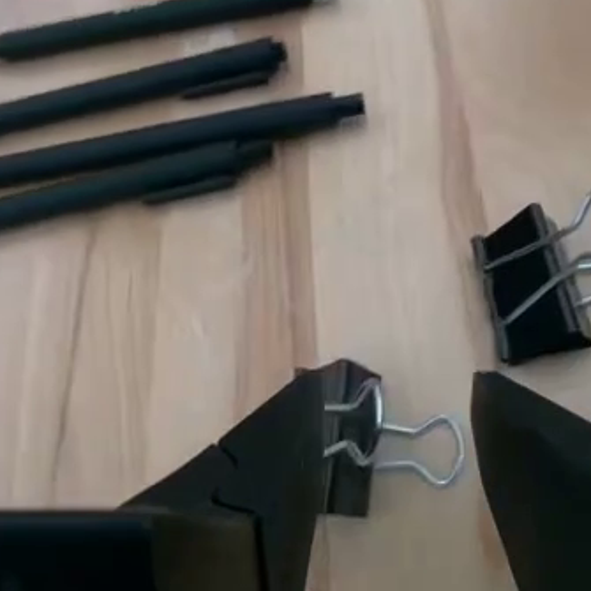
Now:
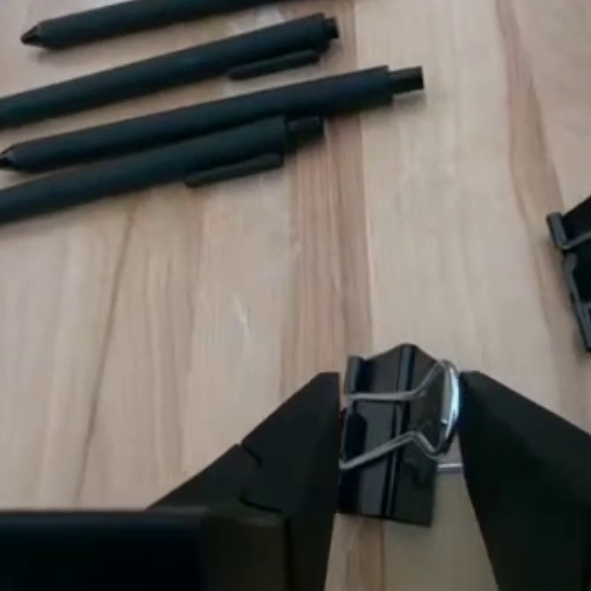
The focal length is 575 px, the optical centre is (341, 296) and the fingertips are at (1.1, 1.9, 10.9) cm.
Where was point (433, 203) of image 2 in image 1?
[372, 223]
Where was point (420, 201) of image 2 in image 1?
[361, 222]
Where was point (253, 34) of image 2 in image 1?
[204, 56]
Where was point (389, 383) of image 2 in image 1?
[330, 395]
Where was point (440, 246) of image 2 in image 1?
[378, 264]
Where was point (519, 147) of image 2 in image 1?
[449, 170]
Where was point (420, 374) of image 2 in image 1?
[355, 388]
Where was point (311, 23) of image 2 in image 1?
[260, 48]
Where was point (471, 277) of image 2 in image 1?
[406, 294]
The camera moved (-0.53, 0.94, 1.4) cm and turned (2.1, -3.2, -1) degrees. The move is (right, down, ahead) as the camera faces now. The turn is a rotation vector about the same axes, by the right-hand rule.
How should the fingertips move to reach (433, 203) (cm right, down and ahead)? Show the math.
Match in image 1: (372, 223)
Lens distortion: small
With the camera's turn undone = (372, 223) rotated by (-2.1, 3.2, 1) degrees = (405, 245)
Parallax in y = 245 - 203 = 42 px
Pixels from centre = 245 - 296 = -51 px
Depth = (focal length × move down - pixels from centre × move ahead) / parallax = (575 × 0.94 - (-51) × 1.4) / 42 = (540.5 - (-71.4)) / 42 = 611.9 / 42 = 14.6 cm
Right of the camera = (x - centre x) × depth / focal length = (433 - 341) × 14.6 / 575 = 2.3 cm
Down from the camera = (y - centre y) × depth / focal length = (203 - 296) × 14.6 / 575 = -2.4 cm
Offset = (right, down, depth) - fingertips = (2.3, -2.4, 14.6) - (1.1, 1.9, 10.9) = (1.2, -4.3, 3.7) cm
Between the fingers? no
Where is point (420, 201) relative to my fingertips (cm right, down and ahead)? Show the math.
Match in image 1: (361, 222)
Lens distortion: small
With the camera's turn undone = (361, 222) rotated by (-2.1, 3.2, 1) degrees = (394, 244)
Parallax in y = 244 - 201 = 43 px
Pixels from centre = 244 - 296 = -52 px
Depth = (focal length × move down - pixels from centre × move ahead) / parallax = (575 × 0.94 - (-52) × 1.4) / 43 = (540.5 - (-72.8)) / 43 = 613.3 / 43 = 14.3 cm
Right of the camera = (x - centre x) × depth / focal length = (420 - 341) × 14.3 / 575 = 2.0 cm
Down from the camera = (y - centre y) × depth / focal length = (201 - 296) × 14.3 / 575 = -2.4 cm
Offset = (right, down, depth) - fingertips = (2.0, -2.4, 14.3) - (1.1, 1.9, 10.9) = (0.9, -4.3, 3.4) cm
Between the fingers? no
